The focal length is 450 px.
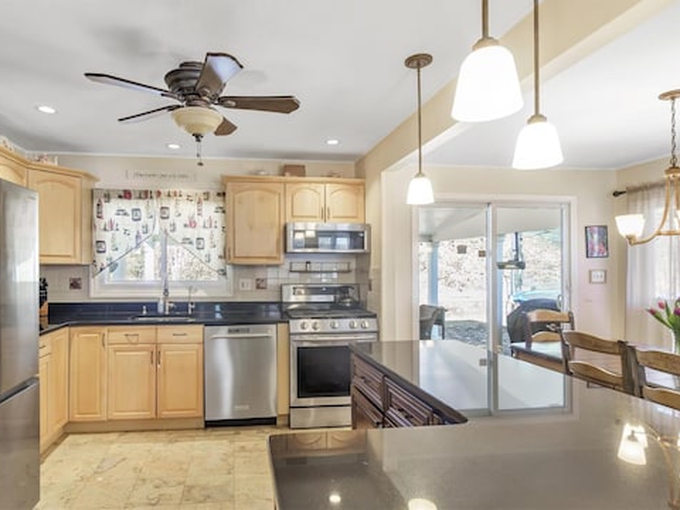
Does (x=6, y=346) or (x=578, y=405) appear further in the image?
(x=6, y=346)

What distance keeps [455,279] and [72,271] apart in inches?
143

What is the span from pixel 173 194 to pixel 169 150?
407 mm

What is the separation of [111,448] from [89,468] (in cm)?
33

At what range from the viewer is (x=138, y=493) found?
259 cm

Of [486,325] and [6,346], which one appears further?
[486,325]

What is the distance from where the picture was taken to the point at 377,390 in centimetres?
210

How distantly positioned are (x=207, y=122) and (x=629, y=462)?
2.04 meters

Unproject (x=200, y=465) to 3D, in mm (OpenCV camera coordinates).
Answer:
(-935, 1406, 2974)

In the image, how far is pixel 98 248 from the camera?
13.1ft

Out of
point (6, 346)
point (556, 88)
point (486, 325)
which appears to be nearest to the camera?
point (6, 346)

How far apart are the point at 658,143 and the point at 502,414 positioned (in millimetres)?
3678

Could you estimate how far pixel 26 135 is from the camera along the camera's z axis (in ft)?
11.3

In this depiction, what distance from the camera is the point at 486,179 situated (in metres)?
4.64

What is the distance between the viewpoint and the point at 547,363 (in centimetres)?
289

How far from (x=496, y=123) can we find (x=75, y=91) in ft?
9.09

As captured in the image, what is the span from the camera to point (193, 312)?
4.13 m

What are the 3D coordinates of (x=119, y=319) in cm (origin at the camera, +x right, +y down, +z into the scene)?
(-185, 54, 369)

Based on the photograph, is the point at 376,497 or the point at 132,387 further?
the point at 132,387

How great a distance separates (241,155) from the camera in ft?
13.7

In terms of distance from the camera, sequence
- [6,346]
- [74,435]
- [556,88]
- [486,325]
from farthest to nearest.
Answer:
[486,325] > [74,435] > [556,88] > [6,346]

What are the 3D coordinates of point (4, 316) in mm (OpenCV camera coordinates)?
(-1473, 271, 1917)

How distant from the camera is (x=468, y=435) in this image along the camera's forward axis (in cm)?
119
